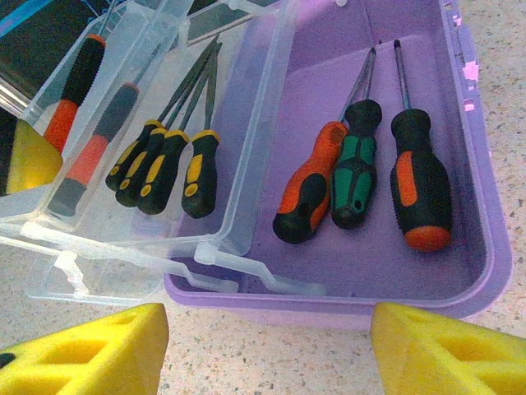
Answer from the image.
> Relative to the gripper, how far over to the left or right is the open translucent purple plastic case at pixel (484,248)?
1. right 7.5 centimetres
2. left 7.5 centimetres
1.
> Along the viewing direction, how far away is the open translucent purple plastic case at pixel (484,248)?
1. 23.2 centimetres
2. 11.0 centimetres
2.
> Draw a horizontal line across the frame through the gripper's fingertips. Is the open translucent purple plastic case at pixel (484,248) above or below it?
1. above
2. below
1.
